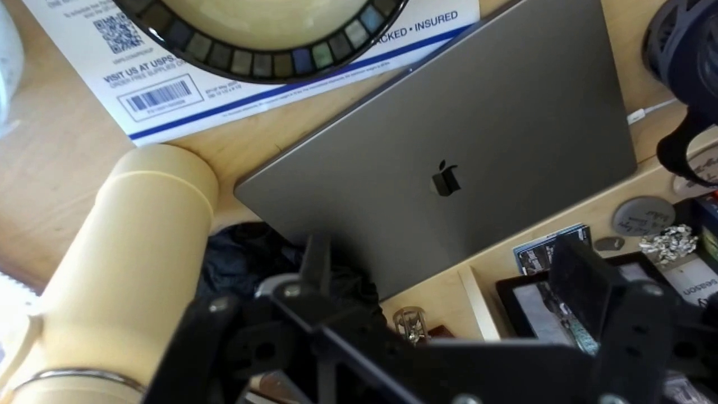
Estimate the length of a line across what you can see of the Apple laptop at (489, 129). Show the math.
Real size ≈ 34.8 cm
Endpoints: (283, 234), (614, 67)
Apparent size = √((614 − 283)² + (234 − 67)²) = 371 px
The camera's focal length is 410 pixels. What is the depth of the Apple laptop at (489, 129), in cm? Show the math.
Distance from the camera = focal length × real size ÷ apparent size = 410 × 34.8 ÷ 371 = 38.5 cm
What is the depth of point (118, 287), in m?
0.240
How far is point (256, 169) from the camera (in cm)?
38.0
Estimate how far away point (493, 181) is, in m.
0.432
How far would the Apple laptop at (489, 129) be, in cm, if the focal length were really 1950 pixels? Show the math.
Distance from the camera = focal length × real size ÷ apparent size = 1950 × 34.8 ÷ 371 = 182.9 cm
